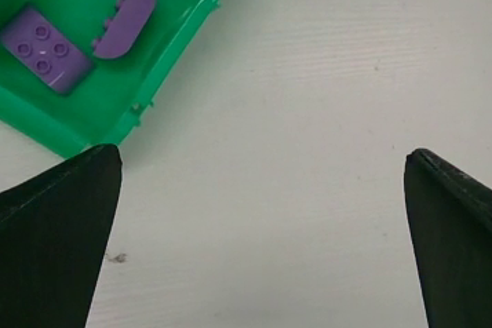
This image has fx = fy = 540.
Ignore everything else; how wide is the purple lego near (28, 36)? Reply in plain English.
Measured across, the purple lego near (28, 36) comes to 3.1cm.
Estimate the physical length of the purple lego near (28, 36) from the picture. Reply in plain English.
The object referred to as the purple lego near (28, 36) is roughly 5.9cm long.
